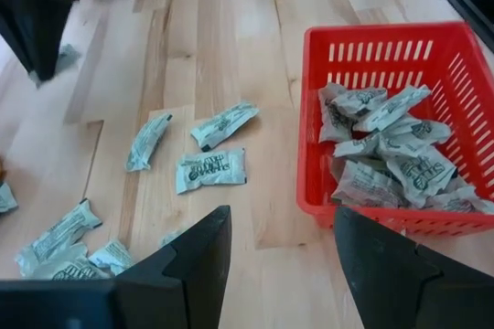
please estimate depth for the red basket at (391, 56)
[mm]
Somewhere near 225 millimeters.
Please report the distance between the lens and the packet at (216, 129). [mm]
241 millimeters, roughly.
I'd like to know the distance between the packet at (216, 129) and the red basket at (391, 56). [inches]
5.8 inches or so.
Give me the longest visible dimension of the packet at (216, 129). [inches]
2.3 inches or so.
